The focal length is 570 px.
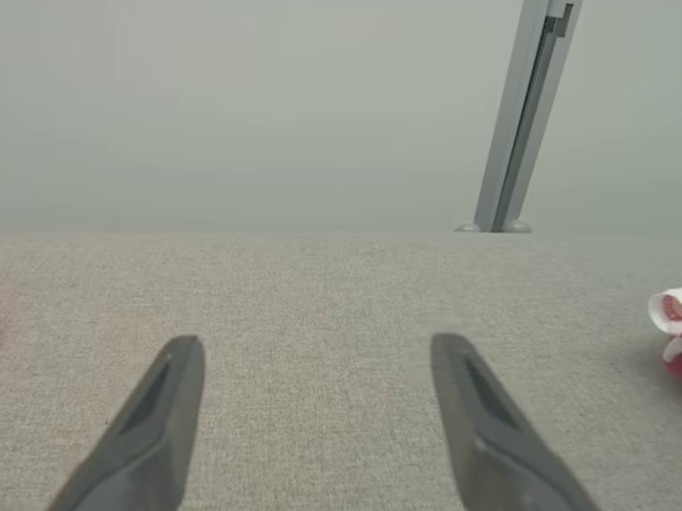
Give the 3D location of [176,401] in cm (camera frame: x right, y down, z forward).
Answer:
(-2.4, 2.1, 8.2)

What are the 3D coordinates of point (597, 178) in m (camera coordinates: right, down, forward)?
(0.337, -0.101, 0.768)

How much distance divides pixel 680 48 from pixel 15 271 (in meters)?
0.737

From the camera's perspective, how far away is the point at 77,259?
1.196 feet

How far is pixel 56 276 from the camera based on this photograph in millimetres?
341

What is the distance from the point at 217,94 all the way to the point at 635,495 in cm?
56.9

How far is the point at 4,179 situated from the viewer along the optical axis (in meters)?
0.660

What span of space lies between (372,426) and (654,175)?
689 mm

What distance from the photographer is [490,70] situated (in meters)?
0.676

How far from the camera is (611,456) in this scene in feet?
0.770

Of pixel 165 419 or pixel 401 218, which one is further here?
pixel 401 218

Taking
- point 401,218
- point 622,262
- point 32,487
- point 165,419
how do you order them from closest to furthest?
point 165,419 → point 32,487 → point 622,262 → point 401,218

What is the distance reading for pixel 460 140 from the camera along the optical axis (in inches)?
28.02

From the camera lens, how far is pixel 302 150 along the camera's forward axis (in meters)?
0.691

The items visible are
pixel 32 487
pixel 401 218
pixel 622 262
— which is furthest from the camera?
pixel 401 218

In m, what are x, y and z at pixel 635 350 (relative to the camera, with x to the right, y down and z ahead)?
(0.158, 0.051, 0.305)

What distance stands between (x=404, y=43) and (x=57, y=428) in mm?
551

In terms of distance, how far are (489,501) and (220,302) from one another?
26.0cm

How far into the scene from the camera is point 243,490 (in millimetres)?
208

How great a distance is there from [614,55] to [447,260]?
0.455m

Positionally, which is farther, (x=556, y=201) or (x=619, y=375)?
(x=556, y=201)

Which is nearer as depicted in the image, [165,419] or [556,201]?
[165,419]

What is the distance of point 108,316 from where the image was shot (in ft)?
0.986
